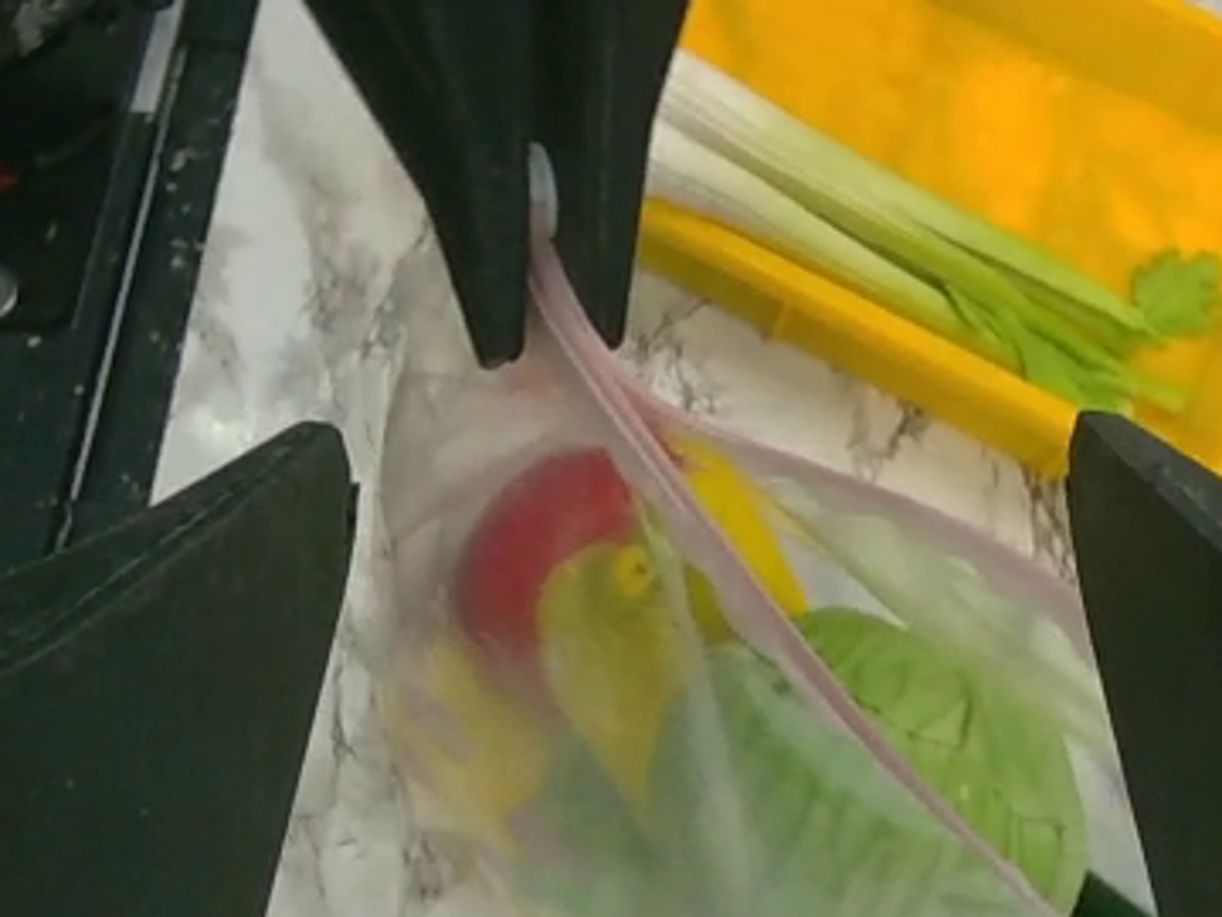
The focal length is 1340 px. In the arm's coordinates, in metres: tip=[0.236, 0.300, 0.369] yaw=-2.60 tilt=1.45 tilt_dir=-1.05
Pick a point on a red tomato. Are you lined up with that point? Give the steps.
Red tomato: pixel (565, 504)
Spot straight below the gripper: (551, 900)
Error right in the image: about -0.013 m
Error up in the image: about 0.022 m
Image right, in the arm's axes = (cos(yaw), sin(yaw)) = (cos(-2.60), sin(-2.60)) = (-0.857, -0.516)
Image up, in the arm's axes = (-sin(yaw), cos(yaw)) = (0.516, -0.857)
Move = error right * image right + error up * image up = -0.013 * (-0.857, -0.516) + 0.022 * (0.516, -0.857) = (0.022, -0.012) m
Goal = tip + move = (0.236, 0.300) + (0.022, -0.012) = (0.258, 0.288) m
Distance to move = sqrt(0.022^2 + (-0.012)^2) = 0.025 m
Lined up (within 0.02 m)? 0.025 >= 0.02, so no
